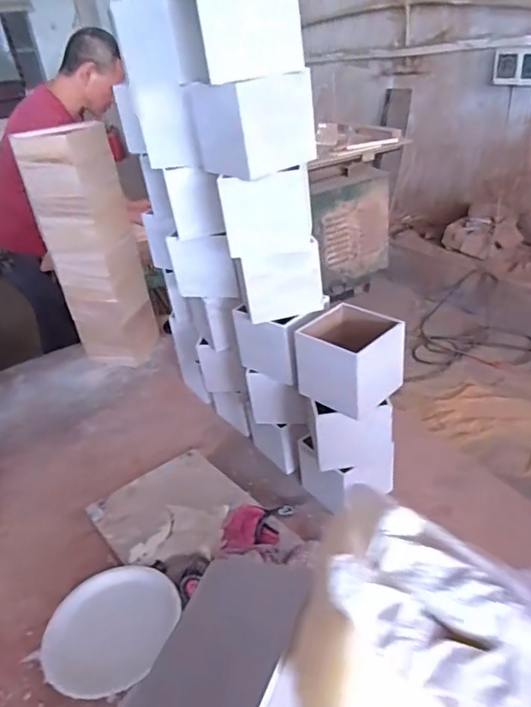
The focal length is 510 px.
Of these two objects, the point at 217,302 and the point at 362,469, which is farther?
the point at 217,302

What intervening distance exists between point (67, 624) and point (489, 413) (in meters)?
1.789

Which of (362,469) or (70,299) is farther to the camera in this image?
(70,299)

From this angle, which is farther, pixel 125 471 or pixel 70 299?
pixel 70 299

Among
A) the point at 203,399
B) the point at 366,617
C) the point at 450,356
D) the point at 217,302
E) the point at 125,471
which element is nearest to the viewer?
the point at 366,617

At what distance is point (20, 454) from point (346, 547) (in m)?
1.006

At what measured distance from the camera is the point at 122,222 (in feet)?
3.923

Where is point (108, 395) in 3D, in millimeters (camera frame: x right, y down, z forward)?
(-377, 100, 1230)

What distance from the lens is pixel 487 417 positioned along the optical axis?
2.018 meters

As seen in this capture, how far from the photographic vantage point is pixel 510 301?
2.488 metres

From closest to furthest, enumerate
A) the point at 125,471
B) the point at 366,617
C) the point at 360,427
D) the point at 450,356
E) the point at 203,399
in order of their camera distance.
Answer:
the point at 366,617 < the point at 360,427 < the point at 125,471 < the point at 203,399 < the point at 450,356

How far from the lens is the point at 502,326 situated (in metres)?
2.473

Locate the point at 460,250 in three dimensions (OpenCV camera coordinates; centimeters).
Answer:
(102.0, -54.0, 268.2)

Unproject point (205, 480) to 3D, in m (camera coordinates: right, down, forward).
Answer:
(-0.110, 0.231, 0.931)

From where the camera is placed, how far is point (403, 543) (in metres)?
0.218

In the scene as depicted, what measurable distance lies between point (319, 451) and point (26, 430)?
72.5cm

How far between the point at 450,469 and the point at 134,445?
62.1 cm

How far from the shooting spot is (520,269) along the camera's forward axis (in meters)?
2.595

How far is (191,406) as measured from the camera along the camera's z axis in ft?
3.774

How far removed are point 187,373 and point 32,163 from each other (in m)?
0.557

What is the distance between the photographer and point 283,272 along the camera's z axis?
2.430 ft

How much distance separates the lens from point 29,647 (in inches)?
27.90

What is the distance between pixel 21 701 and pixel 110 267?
0.826 meters
